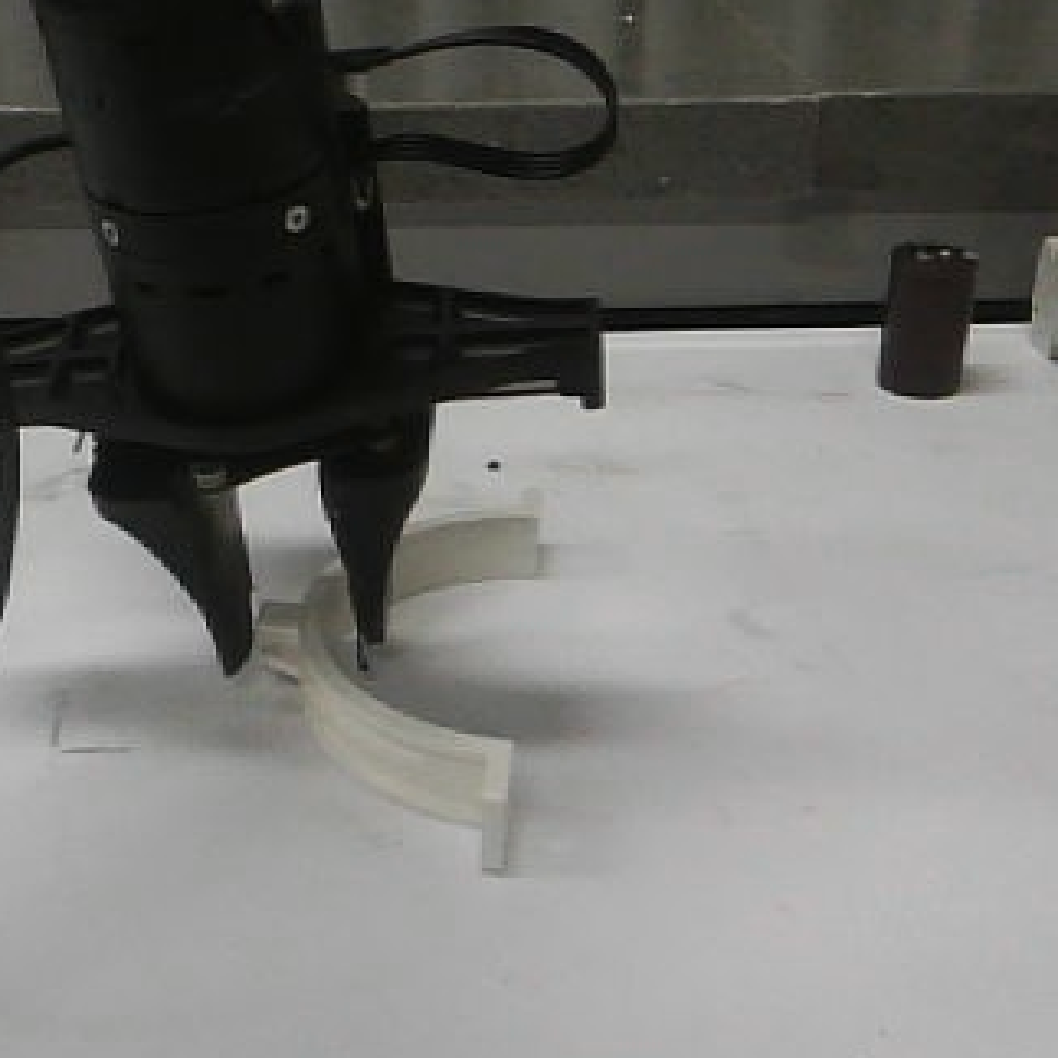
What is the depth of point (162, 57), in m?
0.301
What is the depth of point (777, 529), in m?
0.506
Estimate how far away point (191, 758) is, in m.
0.400
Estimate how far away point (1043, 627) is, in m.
0.455
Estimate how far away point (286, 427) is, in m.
0.353
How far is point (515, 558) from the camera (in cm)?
47.1
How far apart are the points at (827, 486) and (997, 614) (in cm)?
8.7
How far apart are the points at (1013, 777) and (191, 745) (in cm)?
20.2
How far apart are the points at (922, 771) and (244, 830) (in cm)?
16.5
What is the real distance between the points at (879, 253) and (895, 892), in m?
0.363
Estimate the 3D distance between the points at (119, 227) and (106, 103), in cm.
2.9
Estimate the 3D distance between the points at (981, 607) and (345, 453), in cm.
20.9
